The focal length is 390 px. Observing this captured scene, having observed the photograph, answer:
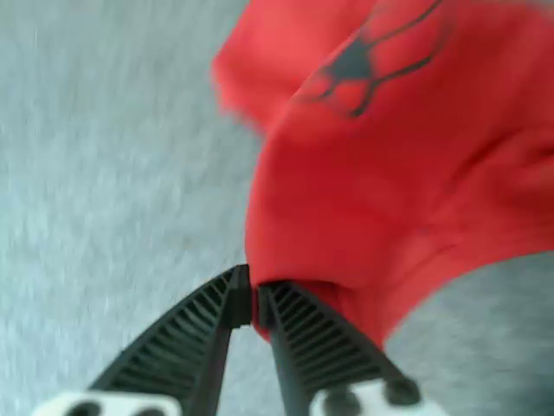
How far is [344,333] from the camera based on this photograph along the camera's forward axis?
95 mm

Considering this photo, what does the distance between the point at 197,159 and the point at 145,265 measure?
0.091 meters

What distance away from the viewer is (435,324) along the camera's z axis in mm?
242

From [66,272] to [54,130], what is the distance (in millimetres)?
117

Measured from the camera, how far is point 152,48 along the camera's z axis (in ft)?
0.980

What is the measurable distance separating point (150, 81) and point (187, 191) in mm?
90

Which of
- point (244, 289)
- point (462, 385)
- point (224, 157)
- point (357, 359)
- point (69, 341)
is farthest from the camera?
point (69, 341)

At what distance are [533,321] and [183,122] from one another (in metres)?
0.262

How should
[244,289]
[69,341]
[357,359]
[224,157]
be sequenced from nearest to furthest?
1. [357,359]
2. [244,289]
3. [224,157]
4. [69,341]

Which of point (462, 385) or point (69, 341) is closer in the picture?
point (462, 385)

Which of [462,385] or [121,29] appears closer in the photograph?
[462,385]

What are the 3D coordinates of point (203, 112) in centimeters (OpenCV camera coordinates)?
(-5.3, -7.0, 28.7)

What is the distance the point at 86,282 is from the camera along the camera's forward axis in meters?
0.315

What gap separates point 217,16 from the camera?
28.5 centimetres

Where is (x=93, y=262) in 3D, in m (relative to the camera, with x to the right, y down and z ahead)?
(-0.145, 0.043, 0.313)

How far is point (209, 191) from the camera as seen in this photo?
284mm

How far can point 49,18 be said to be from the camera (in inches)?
12.93

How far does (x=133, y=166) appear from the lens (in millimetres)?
302

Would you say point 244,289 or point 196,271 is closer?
point 244,289

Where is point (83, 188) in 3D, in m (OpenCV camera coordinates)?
(-0.154, -0.016, 0.314)

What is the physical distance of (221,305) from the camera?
0.110m

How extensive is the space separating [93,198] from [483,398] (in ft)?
1.003

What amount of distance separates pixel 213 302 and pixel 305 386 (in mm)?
38
